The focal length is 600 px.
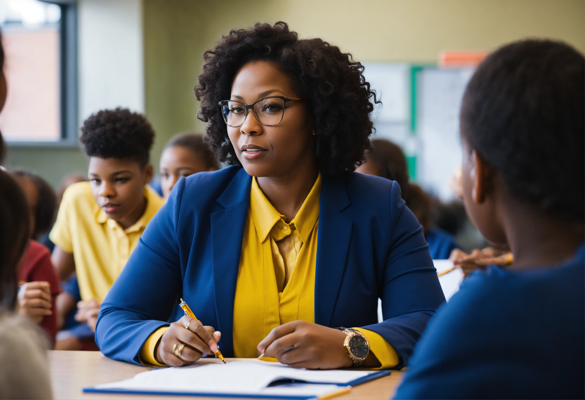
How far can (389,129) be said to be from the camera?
259 inches

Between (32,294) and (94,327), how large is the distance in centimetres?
32

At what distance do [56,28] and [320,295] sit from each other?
5.19 m

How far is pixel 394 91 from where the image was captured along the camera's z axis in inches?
255

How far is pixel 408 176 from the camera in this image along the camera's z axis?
2855 mm

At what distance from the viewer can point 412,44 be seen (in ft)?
21.1

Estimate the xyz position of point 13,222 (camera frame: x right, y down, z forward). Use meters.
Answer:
(-0.39, 0.03, 0.83)

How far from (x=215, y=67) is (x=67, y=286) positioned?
1.63 m

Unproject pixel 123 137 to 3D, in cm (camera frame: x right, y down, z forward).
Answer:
(-72, -27, 257)

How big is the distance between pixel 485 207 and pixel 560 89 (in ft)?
0.72

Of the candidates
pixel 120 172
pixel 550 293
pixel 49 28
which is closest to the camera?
pixel 550 293

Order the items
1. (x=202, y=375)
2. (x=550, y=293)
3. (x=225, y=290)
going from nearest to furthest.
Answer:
1. (x=550, y=293)
2. (x=202, y=375)
3. (x=225, y=290)

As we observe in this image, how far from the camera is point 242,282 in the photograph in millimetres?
1612

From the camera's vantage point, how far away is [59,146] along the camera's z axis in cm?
572

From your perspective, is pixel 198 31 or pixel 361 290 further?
pixel 198 31

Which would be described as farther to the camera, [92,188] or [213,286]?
[92,188]

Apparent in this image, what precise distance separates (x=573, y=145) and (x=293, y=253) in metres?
1.01

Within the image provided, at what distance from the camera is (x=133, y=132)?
2607mm

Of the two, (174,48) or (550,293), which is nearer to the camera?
(550,293)

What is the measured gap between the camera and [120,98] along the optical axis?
18.7 feet

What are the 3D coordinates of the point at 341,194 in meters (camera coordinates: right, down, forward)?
(0.14, -0.02, 1.72)

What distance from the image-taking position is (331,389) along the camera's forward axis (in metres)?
1.16

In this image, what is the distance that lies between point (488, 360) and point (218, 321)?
3.15ft
